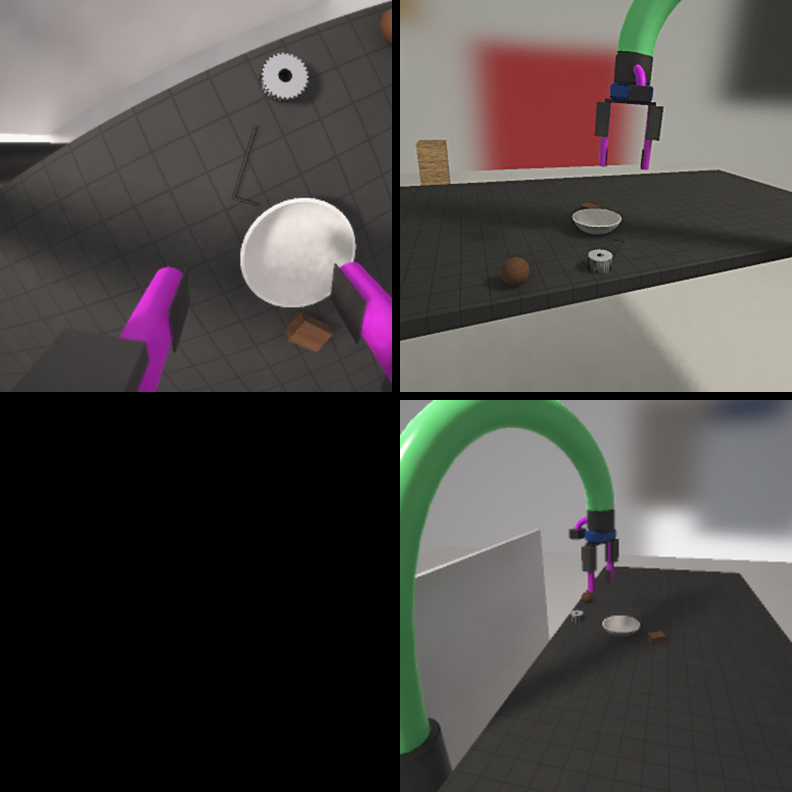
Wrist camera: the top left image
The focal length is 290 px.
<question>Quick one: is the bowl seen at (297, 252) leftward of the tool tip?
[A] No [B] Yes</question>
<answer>A</answer>
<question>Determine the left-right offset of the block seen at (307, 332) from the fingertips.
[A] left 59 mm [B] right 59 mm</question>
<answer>B</answer>
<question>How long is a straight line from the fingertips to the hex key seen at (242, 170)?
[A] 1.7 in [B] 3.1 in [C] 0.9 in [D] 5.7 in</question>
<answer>D</answer>
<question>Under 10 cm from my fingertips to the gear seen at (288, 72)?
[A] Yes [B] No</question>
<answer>B</answer>
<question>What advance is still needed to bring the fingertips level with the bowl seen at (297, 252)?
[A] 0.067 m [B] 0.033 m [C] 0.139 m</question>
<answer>C</answer>
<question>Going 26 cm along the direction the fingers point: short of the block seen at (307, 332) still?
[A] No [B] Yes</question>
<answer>A</answer>
